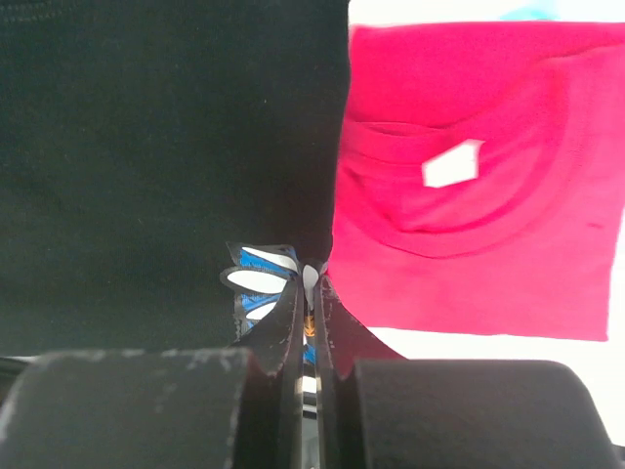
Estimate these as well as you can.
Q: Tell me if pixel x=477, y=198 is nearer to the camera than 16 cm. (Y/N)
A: N
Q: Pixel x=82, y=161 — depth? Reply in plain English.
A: Looks like 23.7 cm.
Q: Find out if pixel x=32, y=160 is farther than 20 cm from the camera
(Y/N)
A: Y
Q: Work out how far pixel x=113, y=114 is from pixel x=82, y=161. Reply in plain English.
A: Around 3.9 cm.
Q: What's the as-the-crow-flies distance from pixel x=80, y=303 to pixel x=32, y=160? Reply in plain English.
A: Just about 10.8 cm.
